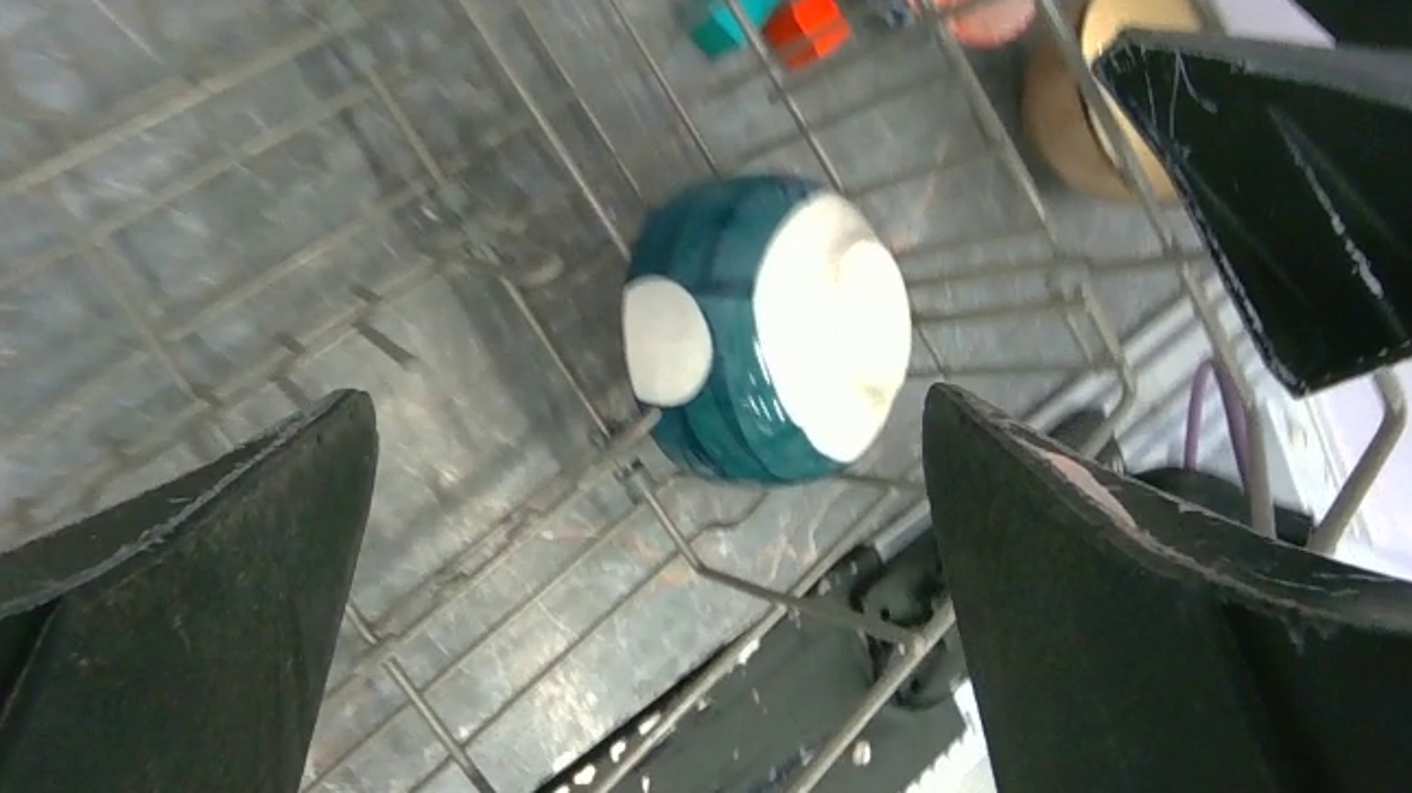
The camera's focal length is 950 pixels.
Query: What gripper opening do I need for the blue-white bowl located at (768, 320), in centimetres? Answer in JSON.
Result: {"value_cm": 10.0}
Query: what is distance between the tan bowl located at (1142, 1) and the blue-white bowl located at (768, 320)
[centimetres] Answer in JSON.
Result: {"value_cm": 33.5}
